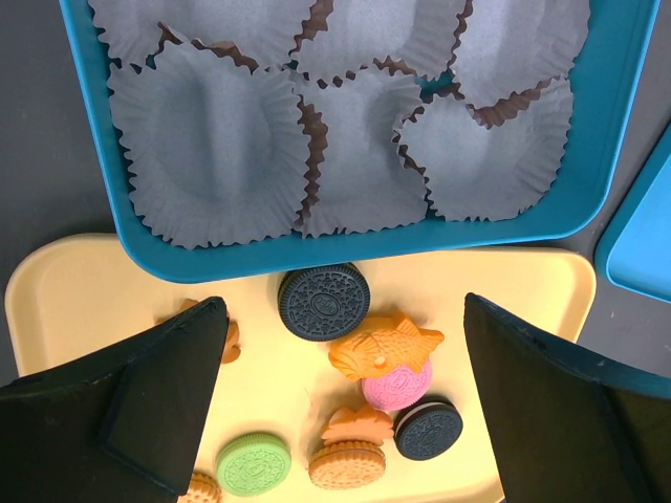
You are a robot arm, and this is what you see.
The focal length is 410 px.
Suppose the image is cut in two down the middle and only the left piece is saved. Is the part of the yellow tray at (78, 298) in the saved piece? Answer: yes
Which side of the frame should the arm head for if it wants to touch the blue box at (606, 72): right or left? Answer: right
